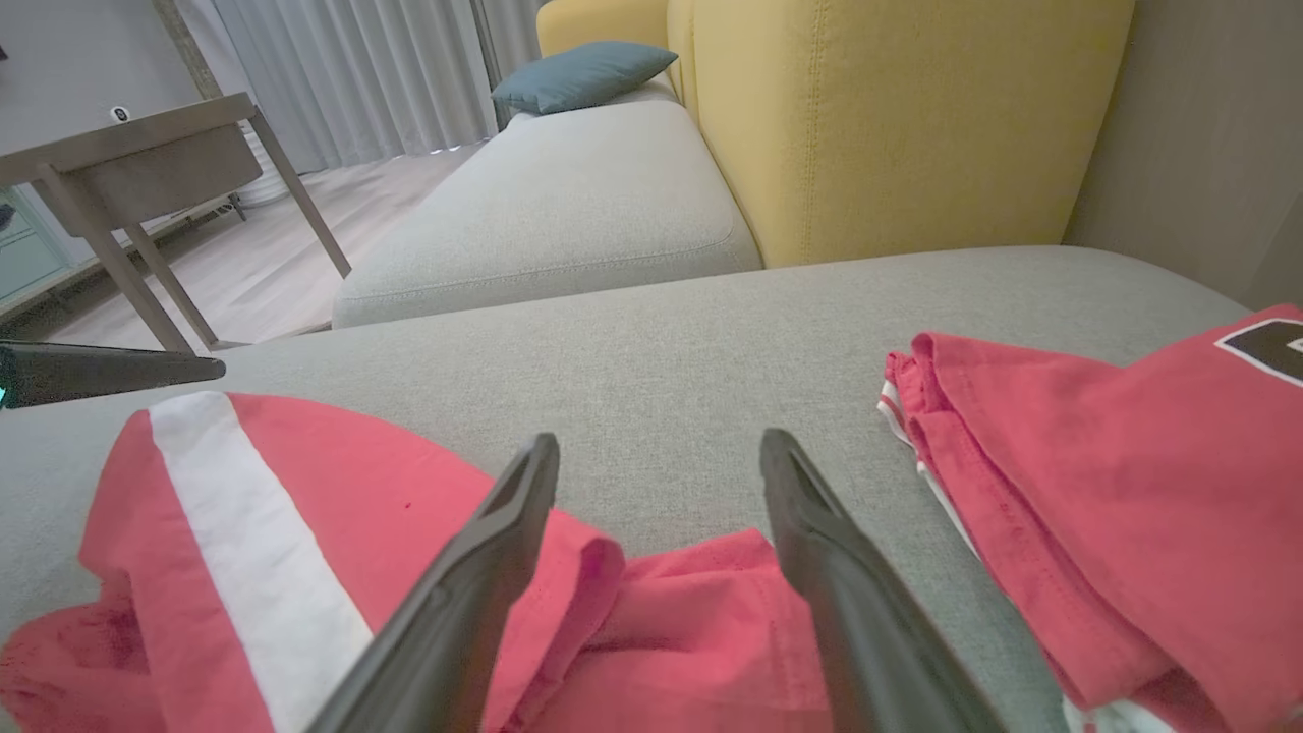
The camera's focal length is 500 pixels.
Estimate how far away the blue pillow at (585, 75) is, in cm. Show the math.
Real size ≈ 52.6 cm
Edge pixels: (505, 103), (664, 49)
Apparent size = √((664 − 505)² + (103 − 49)²) = 168 px
Depth = focal length × real size / apparent size = 500 × 52.6 / 168 = 156.5 cm
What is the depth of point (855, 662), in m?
0.063
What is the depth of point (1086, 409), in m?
0.207
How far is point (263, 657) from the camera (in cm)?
15.5
